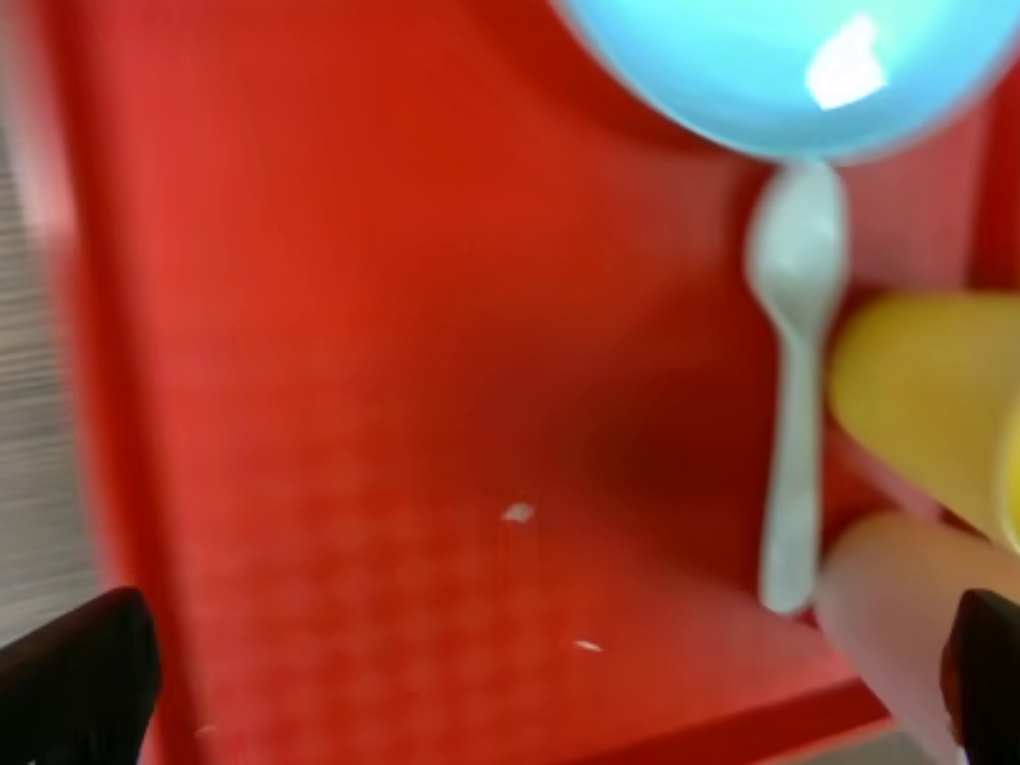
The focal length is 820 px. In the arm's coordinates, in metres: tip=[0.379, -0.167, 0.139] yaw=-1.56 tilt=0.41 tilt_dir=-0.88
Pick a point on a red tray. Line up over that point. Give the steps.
Red tray: at (420, 337)
Going straight down, the gripper lands at: (388, 359)
Gap right in the image ≈ 0.009 m
Gap up in the image ≈ 0.006 m
Image right, in the arm's axes = (cos(yaw), sin(yaw)) = (cos(-1.56), sin(-1.56)) = (0.011, -1.000)
Image up, in the arm's axes = (-sin(yaw), cos(yaw)) = (1.000, 0.011)
Move = gap right × image right + gap up × image up = 0.009 × (0.011, -1.000) + 0.006 × (1.000, 0.011) = (0.006, -0.009) m
New position = tip + move = (0.379, -0.167) + (0.006, -0.009) = (0.385, -0.176) m
Distance to move = √(0.006² + (-0.009)²) = 0.011 m
Lined up before the move (within 0.02 m)? 0.011 < 0.02, so yes
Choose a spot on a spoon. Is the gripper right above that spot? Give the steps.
Spoon: at (796, 266)
Going straight down, the gripper lands at: (388, 359)
Gap right in the image ≈ 0.127 m
Gap up in the image ≈ 0.024 m
Image right, in the arm's axes = (cos(yaw), sin(yaw)) = (cos(-1.56), sin(-1.56)) = (0.011, -1.000)
Image up, in the arm's axes = (-sin(yaw), cos(yaw)) = (1.000, 0.011)
Move = gap right × image right + gap up × image up = 0.127 × (0.011, -1.000) + 0.024 × (1.000, 0.011) = (0.025, -0.127) m
New position = tip + move = (0.379, -0.167) + (0.025, -0.127) = (0.404, -0.294) m
Distance to move = √(0.025² + (-0.127)²) = 0.129 m
Lined up (within 0.02 m)? 0.129 ≥ 0.02, so no
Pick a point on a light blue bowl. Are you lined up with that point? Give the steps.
Light blue bowl: at (806, 11)
Going straight down, the gripper lands at: (388, 359)
Gap right in the image ≈ 0.128 m
Gap up in the image ≈ 0.101 m
Image right, in the arm's axes = (cos(yaw), sin(yaw)) = (cos(-1.56), sin(-1.56)) = (0.011, -1.000)
Image up, in the arm's axes = (-sin(yaw), cos(yaw)) = (1.000, 0.011)
Move = gap right × image right + gap up × image up = 0.128 × (0.011, -1.000) + 0.101 × (1.000, 0.011) = (0.102, -0.127) m
New position = tip + move = (0.379, -0.167) + (0.102, -0.127) = (0.481, -0.294) m
Distance to move = √(0.102² + (-0.127)²) = 0.163 m
Lined up (within 0.02 m)? 0.163 ≥ 0.02, so no
